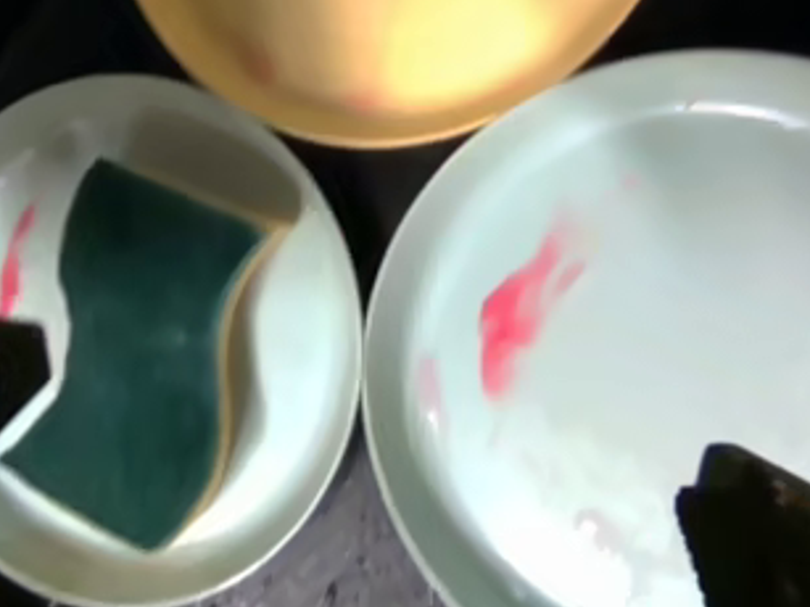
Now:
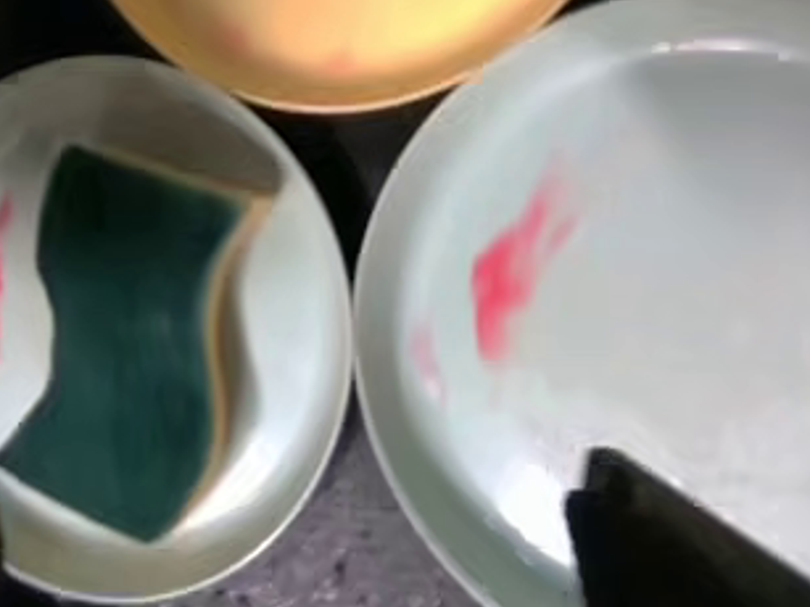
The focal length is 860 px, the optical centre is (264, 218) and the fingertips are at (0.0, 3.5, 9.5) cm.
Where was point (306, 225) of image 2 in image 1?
[323, 254]
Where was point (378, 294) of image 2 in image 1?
[389, 323]
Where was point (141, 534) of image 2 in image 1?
[140, 544]
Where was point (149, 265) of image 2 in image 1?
[168, 281]
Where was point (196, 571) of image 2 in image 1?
[189, 583]
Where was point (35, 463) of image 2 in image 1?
[42, 465]
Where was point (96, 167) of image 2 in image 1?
[123, 183]
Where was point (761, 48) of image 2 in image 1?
[770, 115]
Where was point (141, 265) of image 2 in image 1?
[160, 281]
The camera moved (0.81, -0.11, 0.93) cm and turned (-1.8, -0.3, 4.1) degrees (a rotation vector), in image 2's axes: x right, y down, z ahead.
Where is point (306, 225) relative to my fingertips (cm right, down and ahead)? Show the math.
In image 1: (323, 254)
Lens distortion: small
Corrected for the turn = (323, 254) rotated by (1.8, 0.3, -4.1) degrees = (329, 223)
Shift in x = 329 − 306 = 23 px
Pixels from centre = 329 − 264 = 65 px
Depth = (focal length × move right − pixels from centre × move ahead) ÷ shift = (860 × 0.81 − 65 × 0.93) ÷ 23 = (696.6 − 60.45) ÷ 23 = 636.15 ÷ 23 = 27.7 cm
Right of the camera = (x − centre x) × depth ÷ focal length = (306 − 264) × 27.7 ÷ 860 = 1.4 cm
Down from the camera = (y − centre y) × depth ÷ focal length = (225 − 218) × 27.7 ÷ 860 = 0.2 cm
Offset = (right, down, depth) − fingertips = (1.4, 0.2, 27.7) − (0.0, 3.5, 9.5) = (1.4, -3.3, 18.2) cm
If I closed now, would that point be between the fingertips? no
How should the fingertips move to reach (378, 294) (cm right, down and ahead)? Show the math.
In image 1: (389, 323)
Lens distortion: small
Corrected for the turn = (389, 323) rotated by (1.8, 0.3, -4.1) degrees = (399, 286)
Shift in x = 399 − 378 = 21 px
Pixels from centre = 399 − 264 = 135 px
Depth = (focal length × move right − pixels from centre × move ahead) ÷ shift = (860 × 0.81 − 135 × 0.93) ÷ 21 = (696.6 − 125.55) ÷ 21 = 571.05 ÷ 21 = 27.2 cm
Right of the camera = (x − centre x) × depth ÷ focal length = (378 − 264) × 27.2 ÷ 860 = 3.6 cm
Down from the camera = (y − centre y) × depth ÷ focal length = (294 − 218) × 27.2 ÷ 860 = 2.4 cm
Offset = (right, down, depth) − fingertips = (3.6, 2.4, 27.2) − (0.0, 3.5, 9.5) = (3.6, -1.1, 17.7) cm
If I closed now, would that point be between the fingertips? no
